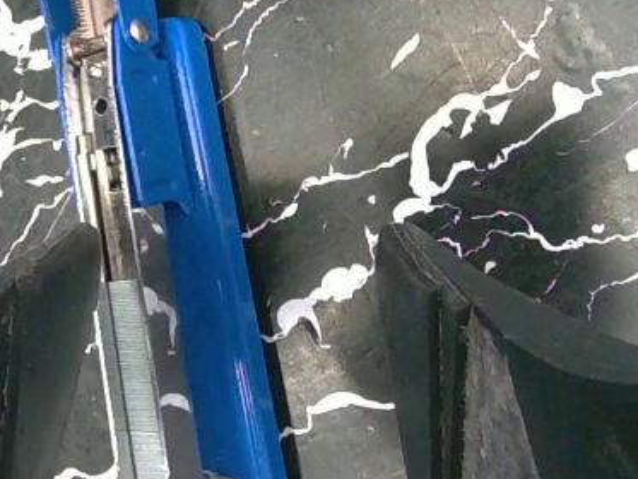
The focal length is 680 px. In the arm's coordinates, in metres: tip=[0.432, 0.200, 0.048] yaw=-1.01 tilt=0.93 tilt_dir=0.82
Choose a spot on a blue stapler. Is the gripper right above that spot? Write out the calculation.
Blue stapler: pixel (134, 77)
Going straight down, the gripper lands at: (279, 224)
Error right in the picture ≈ -0.025 m
Error up in the picture ≈ 0.036 m
Picture right, in the arm's axes = (cos(yaw), sin(yaw)) = (cos(-1.01), sin(-1.01)) = (0.532, -0.847)
Picture up, in the arm's axes = (-sin(yaw), cos(yaw)) = (0.847, 0.532)
Move = error right × picture right + error up × picture up = -0.025 × (0.532, -0.847) + 0.036 × (0.847, 0.532) = (0.017, 0.040) m
Target = tip + move = (0.432, 0.200) + (0.017, 0.040) = (0.449, 0.240) m
Distance to move = √(0.017² + 0.040²) = 0.043 m
Lined up (within 0.02 m)? 0.043 ≥ 0.02, so no
